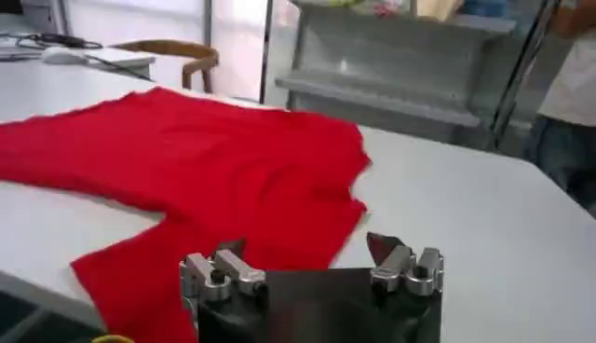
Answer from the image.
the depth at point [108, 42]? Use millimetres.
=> About 2282 mm from the camera.
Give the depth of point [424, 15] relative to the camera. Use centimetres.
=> Depth: 116 cm.
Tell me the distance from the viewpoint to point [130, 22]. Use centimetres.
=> Maybe 217 cm.
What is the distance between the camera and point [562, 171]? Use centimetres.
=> 94 cm or so.
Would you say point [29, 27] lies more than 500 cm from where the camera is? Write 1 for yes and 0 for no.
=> 0
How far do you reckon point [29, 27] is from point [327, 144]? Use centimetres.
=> Estimated: 302 cm.
